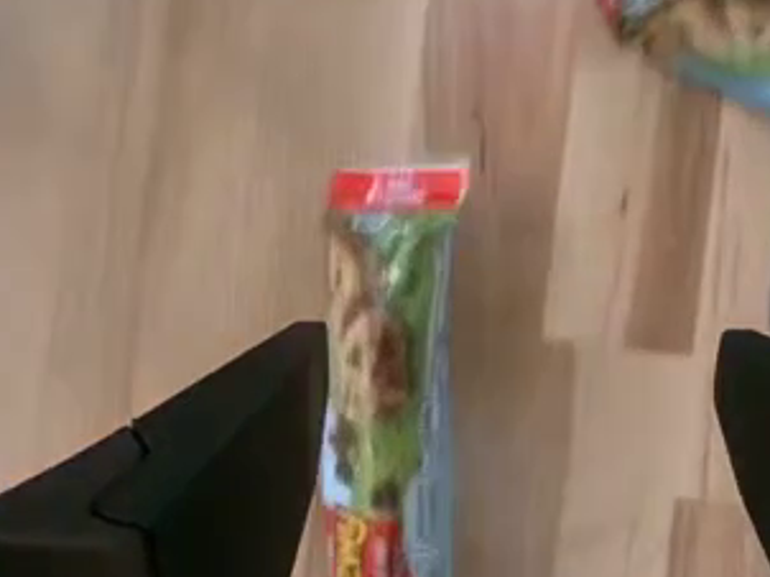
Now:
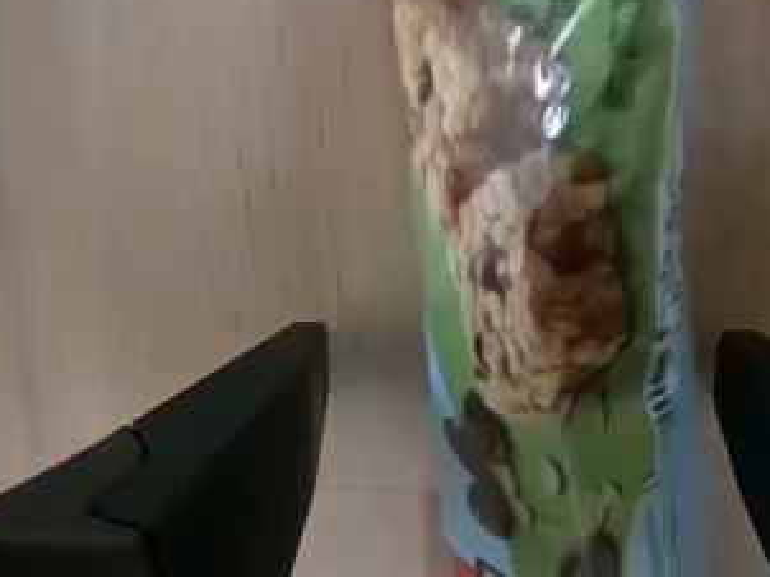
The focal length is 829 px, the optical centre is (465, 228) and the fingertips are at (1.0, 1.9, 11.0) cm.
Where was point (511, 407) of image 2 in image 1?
[356, 417]
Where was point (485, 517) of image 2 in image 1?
[340, 476]
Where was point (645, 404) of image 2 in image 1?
[418, 430]
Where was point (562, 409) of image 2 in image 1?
[377, 419]
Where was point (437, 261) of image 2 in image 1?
[334, 354]
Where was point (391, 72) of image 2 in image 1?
[325, 272]
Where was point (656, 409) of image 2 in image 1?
[424, 435]
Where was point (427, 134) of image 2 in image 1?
[337, 298]
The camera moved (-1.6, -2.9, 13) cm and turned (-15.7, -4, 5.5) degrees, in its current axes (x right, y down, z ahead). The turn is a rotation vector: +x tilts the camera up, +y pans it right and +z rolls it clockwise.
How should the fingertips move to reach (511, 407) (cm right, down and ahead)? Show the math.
Same point in image 1: (356, 417)
Lens distortion: small
With the camera's turn undone = (356, 417) rotated by (15.7, 4, -5.5) degrees = (424, 193)
Shift in y = 193 - 407 = -214 px
Pixels from centre = 193 - 228 = -35 px
Depth = (focal length × move down - pixels from centre × move ahead) / shift = (829 × (-2.9) - (-35) × 13) / (-214) = (-2404.1 - (-455)) / (-214) = -1949.1 / (-214) = 9.1 cm
Right of the camera = (x - centre x) × depth / focal length = (511 - 465) × 9.1 / 829 = 0.5 cm
Down from the camera = (y - centre y) × depth / focal length = (407 - 228) × 9.1 / 829 = 2.0 cm
Offset = (right, down, depth) - fingertips = (0.5, 2.0, 9.1) - (1.0, 1.9, 11.0) = (-0.5, 0.1, -1.9) cm
Is that point where the fingertips would close? yes
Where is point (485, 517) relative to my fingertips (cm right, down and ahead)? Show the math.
Same point in image 1: (340, 476)
Lens distortion: small
With the camera's turn undone = (340, 476) rotated by (15.7, 4, -5.5) degrees = (415, 249)
Shift in y = 249 - 517 = -268 px
Pixels from centre = 249 - 228 = 21 px
Depth = (focal length × move down - pixels from centre × move ahead) / shift = (829 × (-2.9) - 21 × 13) / (-268) = (-2404.1 - 273) / (-268) = -2677.1 / (-268) = 10.0 cm
Right of the camera = (x - centre x) × depth / focal length = (485 - 465) × 10.0 / 829 = 0.2 cm
Down from the camera = (y - centre y) × depth / focal length = (517 - 228) × 10.0 / 829 = 3.5 cm
Offset = (right, down, depth) - fingertips = (0.2, 3.5, 10.0) - (1.0, 1.9, 11.0) = (-0.8, 1.6, -1.0) cm
Is that point where the fingertips would close? maybe
